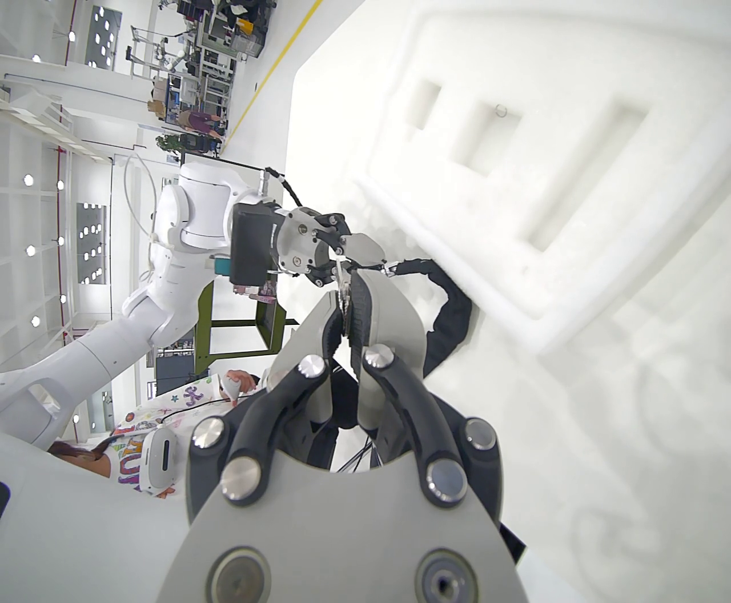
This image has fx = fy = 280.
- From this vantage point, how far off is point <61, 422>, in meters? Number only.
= 0.376
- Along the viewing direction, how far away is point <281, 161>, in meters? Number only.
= 2.821
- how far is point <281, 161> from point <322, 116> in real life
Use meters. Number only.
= 2.598
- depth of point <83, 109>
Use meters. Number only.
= 4.208
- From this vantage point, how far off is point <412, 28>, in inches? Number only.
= 10.4
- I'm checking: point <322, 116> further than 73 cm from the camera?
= No.
